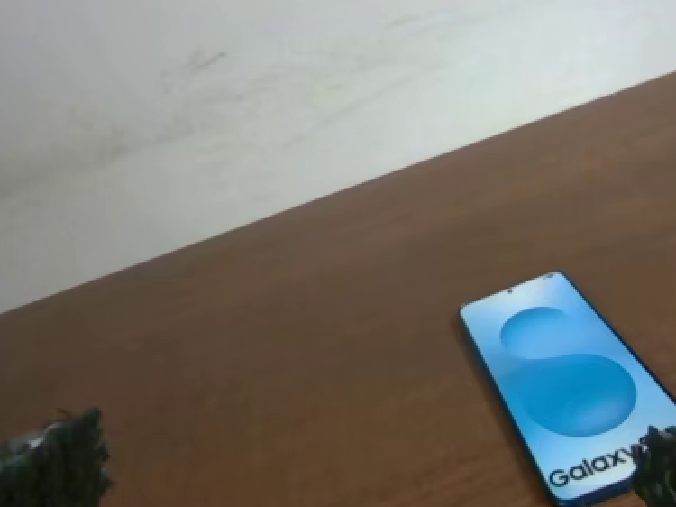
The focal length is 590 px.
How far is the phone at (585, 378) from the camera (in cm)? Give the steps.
Actual size: about 7.5 cm
Edges: (510, 415), (635, 354)
Apparent size = sqrt((635 - 510)^2 + (415 - 354)^2) = 139 px
Depth = focal length * actual size / apparent size = 590 * 7.5 / 139 = 31.8 cm
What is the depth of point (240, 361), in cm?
42.9
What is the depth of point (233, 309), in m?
0.494
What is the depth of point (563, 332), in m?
0.342
